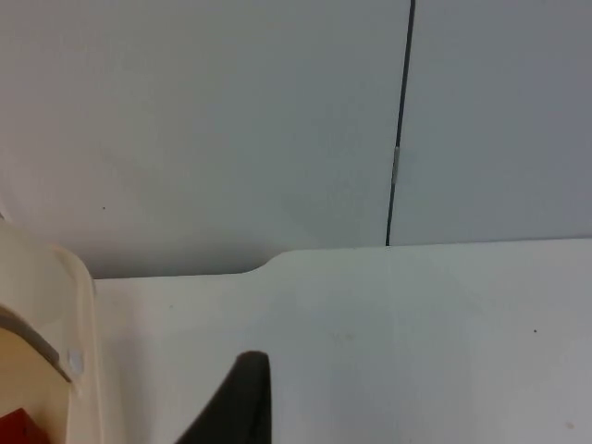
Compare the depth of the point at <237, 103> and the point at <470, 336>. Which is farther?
the point at <470, 336>
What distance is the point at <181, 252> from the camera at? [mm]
roughly 630 mm
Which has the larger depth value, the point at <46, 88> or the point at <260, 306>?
the point at <260, 306>
